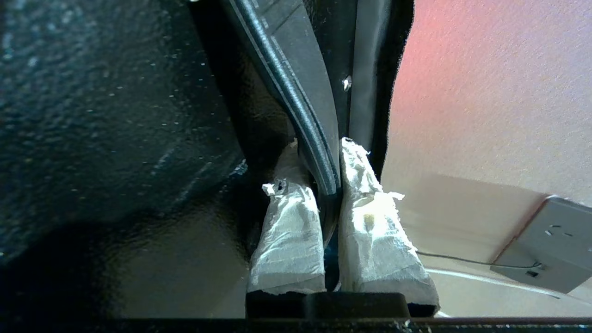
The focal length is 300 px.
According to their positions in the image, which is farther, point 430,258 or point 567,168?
point 430,258

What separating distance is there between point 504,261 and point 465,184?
5.99 inches

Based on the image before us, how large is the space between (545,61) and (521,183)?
0.514ft

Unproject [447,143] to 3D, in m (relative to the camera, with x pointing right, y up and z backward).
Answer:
(0.196, 0.031, -0.388)

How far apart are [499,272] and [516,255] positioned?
0.06m

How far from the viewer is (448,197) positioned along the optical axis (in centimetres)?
44.5

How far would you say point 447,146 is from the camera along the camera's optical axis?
0.39m

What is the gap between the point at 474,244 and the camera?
476 millimetres

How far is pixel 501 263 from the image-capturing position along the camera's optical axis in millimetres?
462

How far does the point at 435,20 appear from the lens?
30.3 cm

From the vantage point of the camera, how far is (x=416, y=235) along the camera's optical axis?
54.0 centimetres

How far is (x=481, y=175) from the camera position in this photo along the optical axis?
0.39 m

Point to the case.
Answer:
[300,106]

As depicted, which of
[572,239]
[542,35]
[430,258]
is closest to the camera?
[542,35]

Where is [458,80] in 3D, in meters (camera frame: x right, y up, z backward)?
(0.179, 0.097, -0.329)

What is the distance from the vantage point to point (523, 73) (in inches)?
11.37

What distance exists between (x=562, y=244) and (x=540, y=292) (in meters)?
0.12

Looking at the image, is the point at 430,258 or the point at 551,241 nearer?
the point at 551,241
